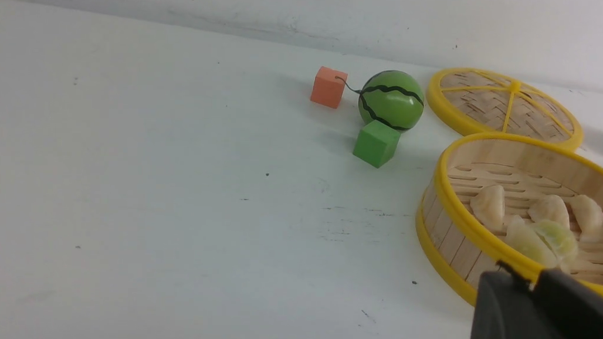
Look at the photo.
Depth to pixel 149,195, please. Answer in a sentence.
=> Pixel 149,195 has a depth from the camera of 47.6 cm.
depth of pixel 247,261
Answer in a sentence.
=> The distance from the camera to pixel 247,261 comes out to 43.4 cm.
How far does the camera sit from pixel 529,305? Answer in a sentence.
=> Looking through the camera, pixel 529,305 is about 9.8 cm away.
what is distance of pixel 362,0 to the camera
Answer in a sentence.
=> In this image, the depth of pixel 362,0 is roughly 79.2 cm.
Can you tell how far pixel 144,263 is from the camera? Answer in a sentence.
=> Pixel 144,263 has a depth from the camera of 41.1 cm.
